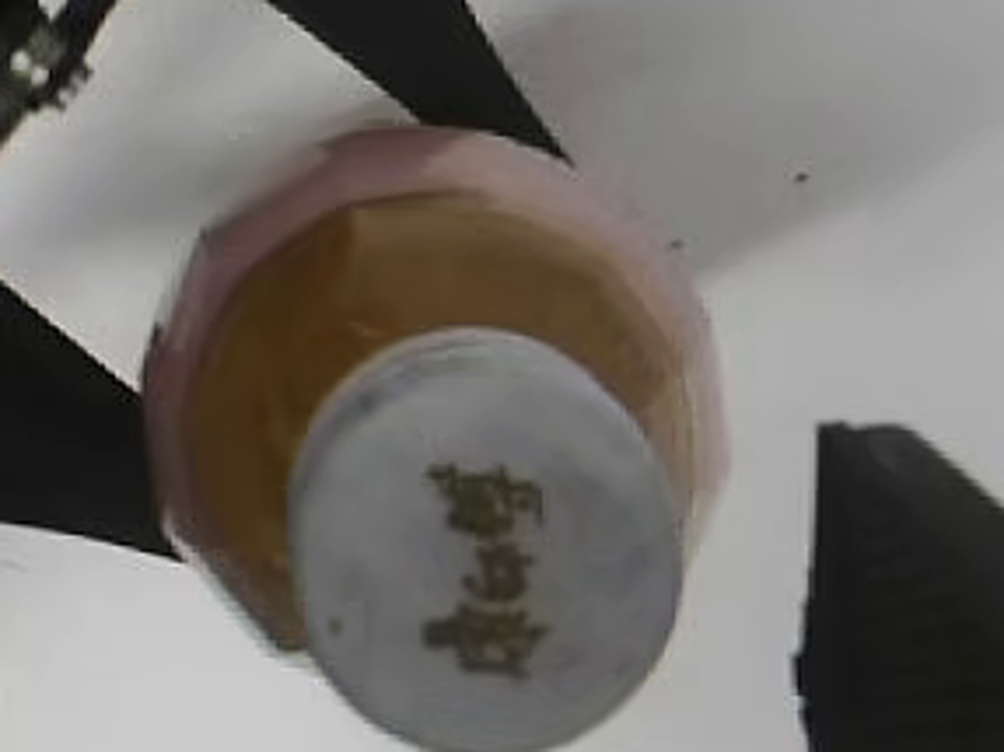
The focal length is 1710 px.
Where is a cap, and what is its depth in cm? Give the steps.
Location: (484, 519)
Endpoints: (292, 543), (680, 543)
Span in the image = 680 - 292 = 388 px
Actual span ≈ 3.0 cm
Depth = focal length * actual span / span in the image = 1710 * 3.0 / 388 = 13.2 cm
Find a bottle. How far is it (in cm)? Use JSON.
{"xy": [432, 389], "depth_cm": 13.2}
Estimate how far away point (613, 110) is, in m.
0.345
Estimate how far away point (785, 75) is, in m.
0.346
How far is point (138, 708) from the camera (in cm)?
35.0
